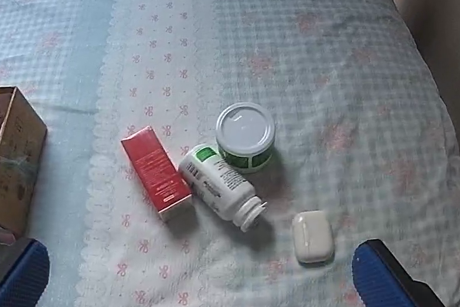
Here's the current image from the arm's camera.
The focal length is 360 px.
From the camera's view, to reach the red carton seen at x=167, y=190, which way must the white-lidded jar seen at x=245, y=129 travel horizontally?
left
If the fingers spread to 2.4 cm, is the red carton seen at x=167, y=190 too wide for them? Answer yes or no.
yes
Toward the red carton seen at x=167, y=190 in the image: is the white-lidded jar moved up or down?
down
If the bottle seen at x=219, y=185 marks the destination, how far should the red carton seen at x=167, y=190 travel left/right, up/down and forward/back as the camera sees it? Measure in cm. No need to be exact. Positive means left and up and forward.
(-6, 1, -1)
